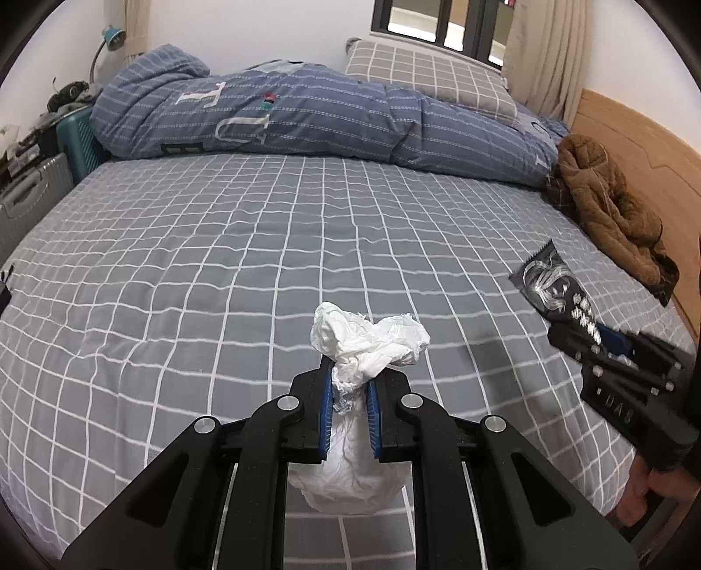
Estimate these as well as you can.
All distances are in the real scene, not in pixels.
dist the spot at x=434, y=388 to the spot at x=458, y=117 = 717 mm
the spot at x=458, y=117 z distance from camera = 597 mm
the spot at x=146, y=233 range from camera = 337 mm
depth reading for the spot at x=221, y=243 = 334 mm
